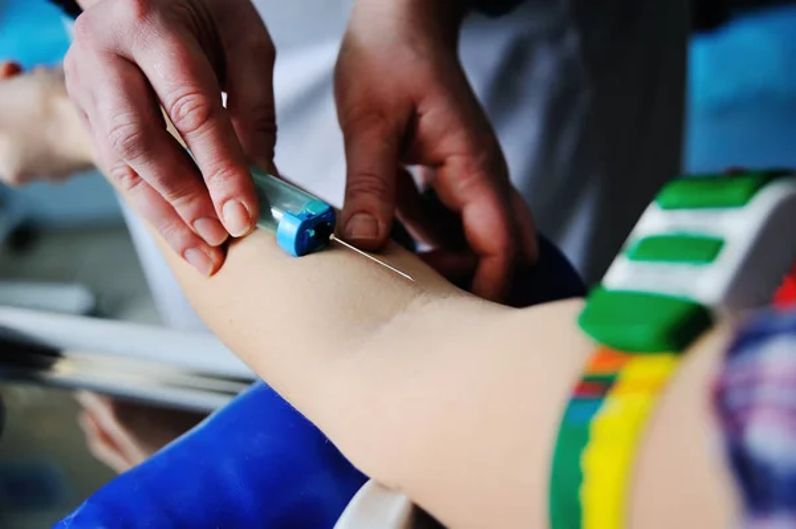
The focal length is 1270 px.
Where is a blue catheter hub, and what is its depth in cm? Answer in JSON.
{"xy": [305, 228], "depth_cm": 35.2}
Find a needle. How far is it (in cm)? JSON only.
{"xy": [370, 257], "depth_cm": 35.8}
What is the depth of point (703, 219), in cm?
26.6
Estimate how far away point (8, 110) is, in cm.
51.1
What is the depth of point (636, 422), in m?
0.246
